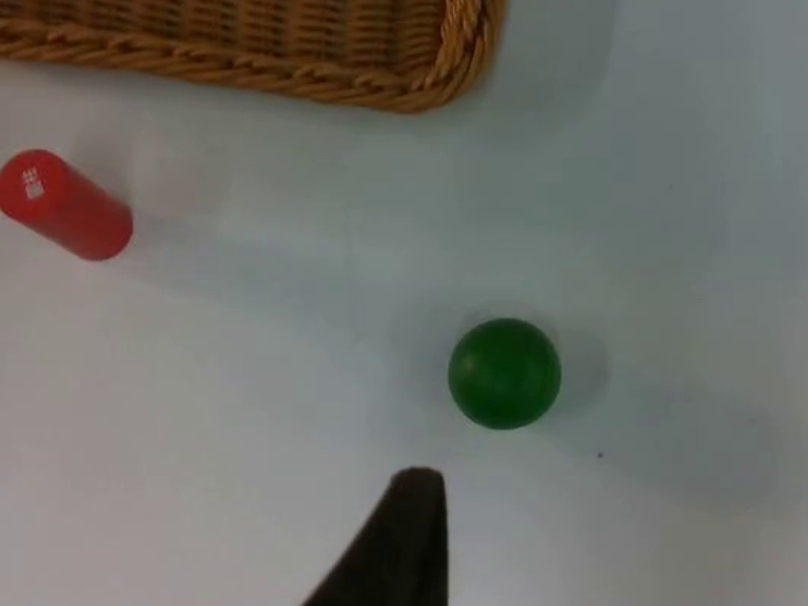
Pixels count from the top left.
Any idea how wide the green ball is? Give it in centimeters. 4.4 centimetres
How much distance separates the camera from the cylinder? Give it in centimeters. 35.8 centimetres
Find the distance between the green ball and the camera. Give it in centimeters. 35.0 centimetres
